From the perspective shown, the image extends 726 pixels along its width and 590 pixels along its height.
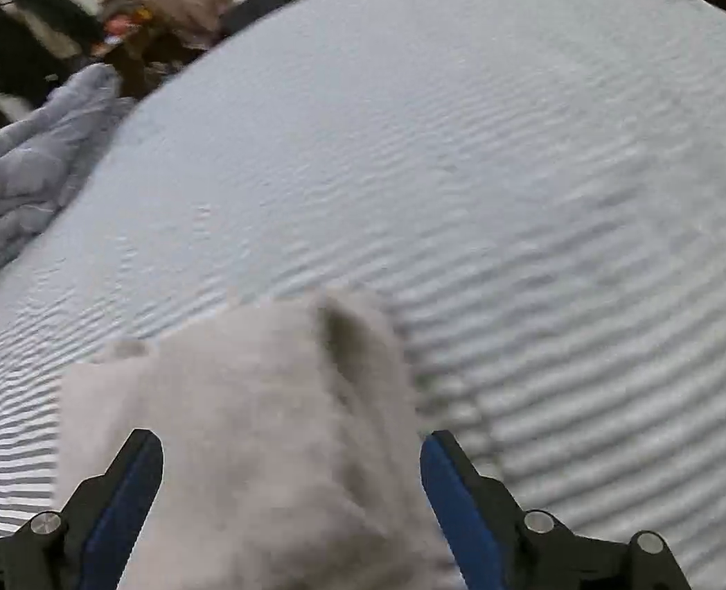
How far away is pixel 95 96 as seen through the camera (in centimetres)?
119.4

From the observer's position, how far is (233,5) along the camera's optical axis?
100.27 inches

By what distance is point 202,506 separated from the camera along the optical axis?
186mm

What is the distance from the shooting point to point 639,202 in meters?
0.249

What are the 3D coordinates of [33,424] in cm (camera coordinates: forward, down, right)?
(39.4, 15.8, -40.1)

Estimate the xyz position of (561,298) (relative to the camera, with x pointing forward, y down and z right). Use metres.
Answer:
(0.235, 0.000, 0.119)

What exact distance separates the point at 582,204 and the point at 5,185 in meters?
1.261

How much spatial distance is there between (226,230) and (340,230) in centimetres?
15.2

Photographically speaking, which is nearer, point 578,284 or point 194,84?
point 578,284

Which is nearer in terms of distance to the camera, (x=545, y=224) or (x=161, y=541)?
(x=161, y=541)

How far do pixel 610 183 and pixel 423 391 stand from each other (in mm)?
204

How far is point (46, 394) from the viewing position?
0.417 metres

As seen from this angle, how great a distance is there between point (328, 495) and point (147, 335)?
303mm

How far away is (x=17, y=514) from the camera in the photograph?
310 millimetres

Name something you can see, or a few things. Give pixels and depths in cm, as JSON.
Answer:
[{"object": "pants", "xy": [251, 448], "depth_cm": 19.4}]

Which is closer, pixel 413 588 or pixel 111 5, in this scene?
pixel 413 588

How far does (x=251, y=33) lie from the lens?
44.92 inches

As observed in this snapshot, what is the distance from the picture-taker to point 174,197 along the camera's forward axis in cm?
56.5
